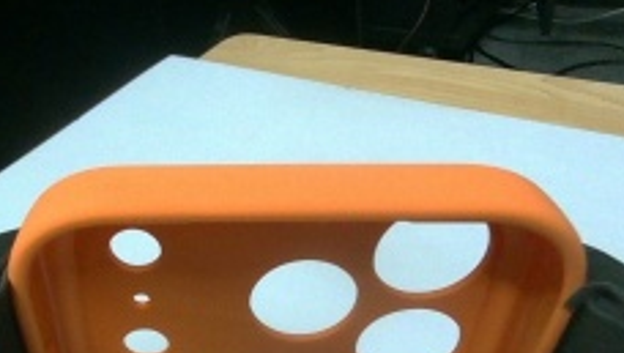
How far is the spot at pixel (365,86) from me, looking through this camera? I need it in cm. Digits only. 52.1
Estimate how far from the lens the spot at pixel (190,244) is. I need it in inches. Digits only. 3.2
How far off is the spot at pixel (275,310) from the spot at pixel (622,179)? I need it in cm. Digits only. 21.0
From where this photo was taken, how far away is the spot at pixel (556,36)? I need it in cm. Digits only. 182.2
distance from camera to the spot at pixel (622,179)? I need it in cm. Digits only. 36.5
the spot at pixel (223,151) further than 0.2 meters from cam yes
